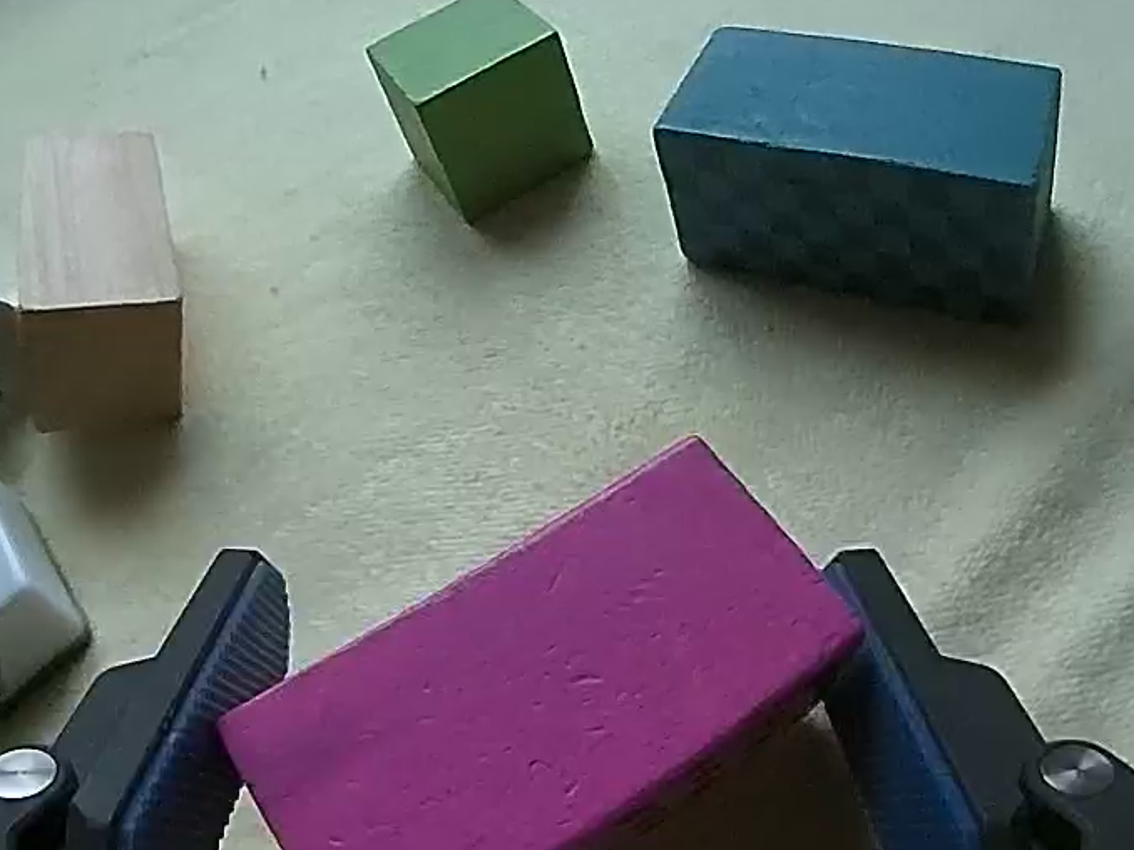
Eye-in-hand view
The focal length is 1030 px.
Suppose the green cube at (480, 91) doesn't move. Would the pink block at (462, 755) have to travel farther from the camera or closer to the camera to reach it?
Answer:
farther
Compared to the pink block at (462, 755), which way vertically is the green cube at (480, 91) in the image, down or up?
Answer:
up
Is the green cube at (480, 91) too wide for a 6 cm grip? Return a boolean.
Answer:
false
